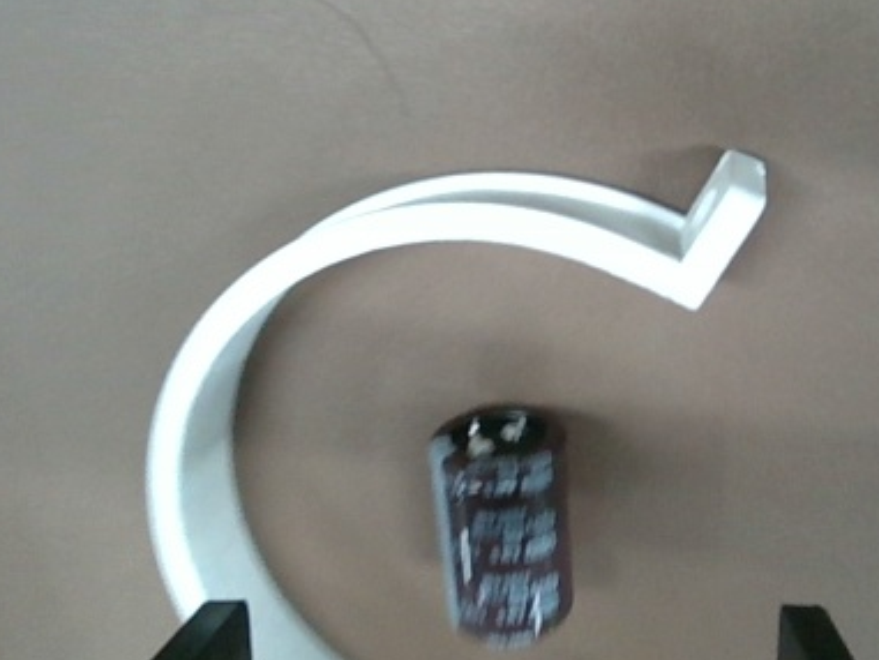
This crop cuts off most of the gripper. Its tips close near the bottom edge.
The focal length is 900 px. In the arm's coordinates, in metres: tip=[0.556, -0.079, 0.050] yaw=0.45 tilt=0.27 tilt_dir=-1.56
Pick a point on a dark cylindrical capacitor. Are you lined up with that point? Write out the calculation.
Dark cylindrical capacitor: at (499, 476)
Going straight down, the gripper lands at: (538, 556)
Offset right in the image ≈ -0.009 m
Offset up in the image ≈ 0.019 m
Image right, in the arm's axes = (cos(yaw), sin(yaw)) = (cos(0.45), sin(0.45)) = (0.900, 0.435)
Image up, in the arm's axes = (-sin(yaw), cos(yaw)) = (-0.435, 0.900)
Move = offset right · image right + offset up · image up = -0.009 · (0.900, 0.435) + 0.019 · (-0.435, 0.900) = (-0.016, 0.013) m
Target = tip + move = (0.556, -0.079) + (-0.016, 0.013) = (0.540, -0.066) m
Distance to move = √((-0.016)² + 0.013²) = 0.021 m
Lined up (within 0.02 m)? 0.021 ≥ 0.02, so no
